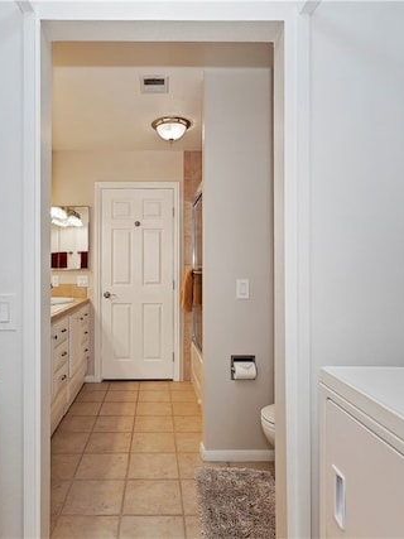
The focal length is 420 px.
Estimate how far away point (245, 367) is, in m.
2.596
